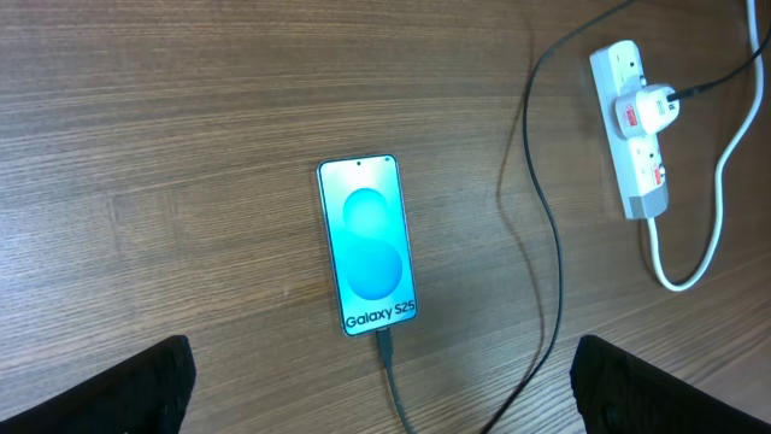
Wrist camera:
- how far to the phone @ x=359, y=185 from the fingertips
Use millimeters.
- 239 mm
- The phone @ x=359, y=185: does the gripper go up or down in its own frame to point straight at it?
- down
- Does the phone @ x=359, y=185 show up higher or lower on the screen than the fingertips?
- higher
